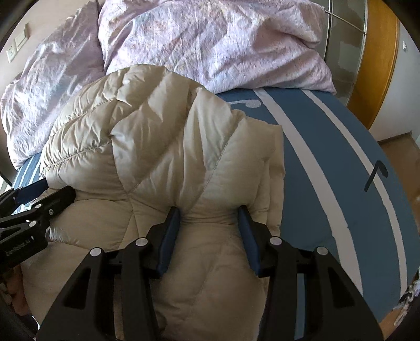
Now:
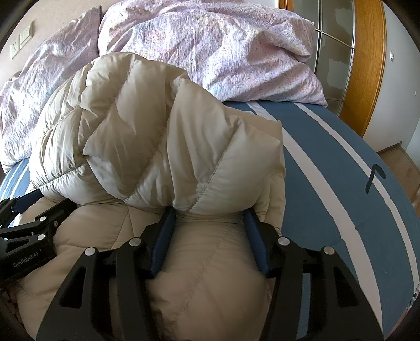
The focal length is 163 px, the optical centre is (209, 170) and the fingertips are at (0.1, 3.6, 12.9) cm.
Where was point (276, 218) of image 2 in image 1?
[275, 218]
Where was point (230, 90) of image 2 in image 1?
[236, 79]
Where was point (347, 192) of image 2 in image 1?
[345, 190]
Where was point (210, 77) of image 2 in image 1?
[215, 65]
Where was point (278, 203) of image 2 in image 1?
[277, 203]
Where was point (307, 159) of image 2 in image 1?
[309, 154]
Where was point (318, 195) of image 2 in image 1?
[315, 192]
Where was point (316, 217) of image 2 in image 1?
[312, 215]
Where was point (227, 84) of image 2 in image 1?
[234, 72]
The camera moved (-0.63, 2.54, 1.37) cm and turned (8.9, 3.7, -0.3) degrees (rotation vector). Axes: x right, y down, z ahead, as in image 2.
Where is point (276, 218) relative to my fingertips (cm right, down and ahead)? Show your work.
Same point in image 1: (275, 218)
Lens distortion: small
Without the rotation = (275, 218) rotated by (-8.9, -3.7, 0.3) degrees = (266, 246)
Shift in y = 246 - 218 = 28 px
Pixels from centre = 246 - 170 = 76 px
Depth = (focal length · move down - pixels from centre · move ahead) / shift = (163 · 2.54 - 76 · 1.37) / 28 = (414.02 - 104.12) / 28 = 309.9 / 28 = 11.1 cm
Right of the camera ≈ 5.0 cm
Down from the camera ≈ 3.6 cm
From the fingertips = (right, down, depth) - fingertips = (5.0, 3.6, 11.1) - (0.1, 3.6, 12.9) = (4.9, 0.0, -1.8) cm
Between the fingers? maybe
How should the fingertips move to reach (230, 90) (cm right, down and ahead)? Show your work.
Same point in image 1: (236, 79)
Lens distortion: too large to triangulate
Depth by eye ≈ 29.8 cm
Right of the camera ≈ 4.2 cm
Down from the camera ≈ -16.1 cm
From the fingertips = (right, down, depth) - fingertips = (4.2, -16.1, 29.8) - (0.1, 3.6, 12.9) = (4.1, -19.7, 16.9) cm
Between the fingers? no
